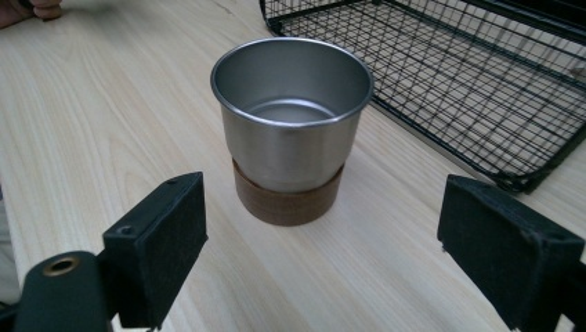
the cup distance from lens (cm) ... 12.8
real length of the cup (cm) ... 10.4
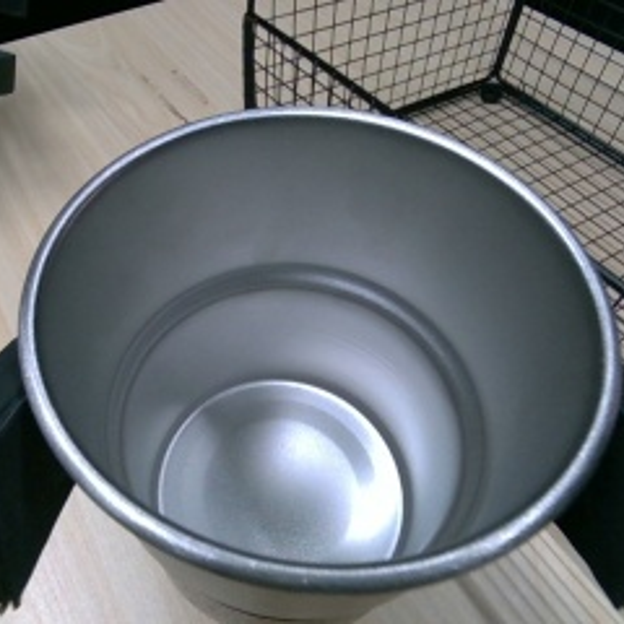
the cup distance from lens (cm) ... 12.8
